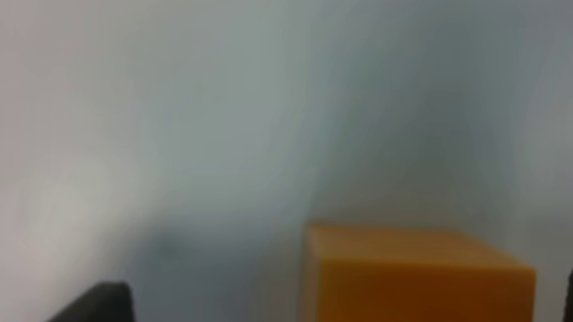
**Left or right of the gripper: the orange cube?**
right

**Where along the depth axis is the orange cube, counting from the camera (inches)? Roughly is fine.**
4 inches

